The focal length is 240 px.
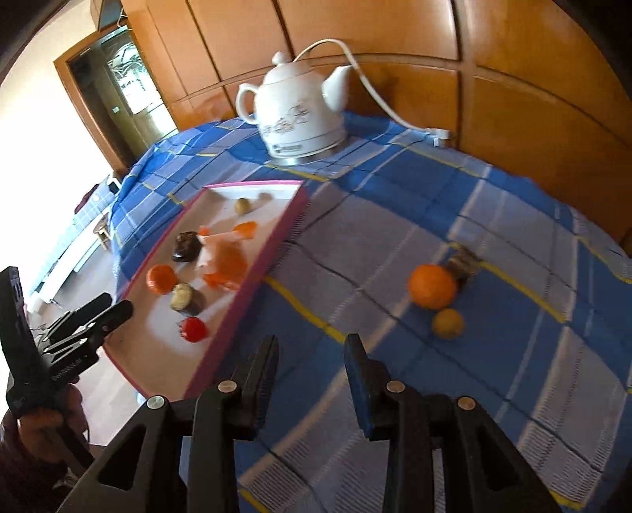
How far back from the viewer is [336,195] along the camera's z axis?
302 millimetres

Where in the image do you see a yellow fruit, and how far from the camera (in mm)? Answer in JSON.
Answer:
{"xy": [446, 323], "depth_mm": 170}

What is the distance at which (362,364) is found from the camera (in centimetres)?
9.2

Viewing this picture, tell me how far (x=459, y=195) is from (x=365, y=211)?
13.5 cm

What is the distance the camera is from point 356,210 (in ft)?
0.924

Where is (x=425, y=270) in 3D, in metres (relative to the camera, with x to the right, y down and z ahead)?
(0.094, -0.005, 0.185)

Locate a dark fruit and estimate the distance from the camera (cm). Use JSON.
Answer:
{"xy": [464, 263], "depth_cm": 18.3}

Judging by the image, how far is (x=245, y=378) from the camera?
8.3 centimetres

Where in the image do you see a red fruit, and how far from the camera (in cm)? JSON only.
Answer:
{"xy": [194, 330], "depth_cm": 21.4}

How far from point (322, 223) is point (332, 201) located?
0.128ft

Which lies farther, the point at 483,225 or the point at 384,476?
the point at 483,225

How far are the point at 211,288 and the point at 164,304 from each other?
0.075 meters

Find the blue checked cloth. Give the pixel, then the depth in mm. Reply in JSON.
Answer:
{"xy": [395, 197], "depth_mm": 280}

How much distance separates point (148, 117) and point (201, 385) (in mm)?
4542

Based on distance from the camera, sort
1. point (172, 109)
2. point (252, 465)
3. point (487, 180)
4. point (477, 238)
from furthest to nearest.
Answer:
point (172, 109), point (487, 180), point (477, 238), point (252, 465)

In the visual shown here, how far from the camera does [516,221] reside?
22.3 cm

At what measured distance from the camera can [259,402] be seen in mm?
73

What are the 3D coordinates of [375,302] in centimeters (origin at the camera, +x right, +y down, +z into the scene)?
(5.8, 2.4, 21.4)

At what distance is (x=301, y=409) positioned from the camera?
0.567 feet

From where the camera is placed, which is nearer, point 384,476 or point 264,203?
point 384,476

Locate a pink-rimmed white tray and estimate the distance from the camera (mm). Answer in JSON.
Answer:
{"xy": [277, 236], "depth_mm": 259}

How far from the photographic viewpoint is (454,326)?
0.167 metres
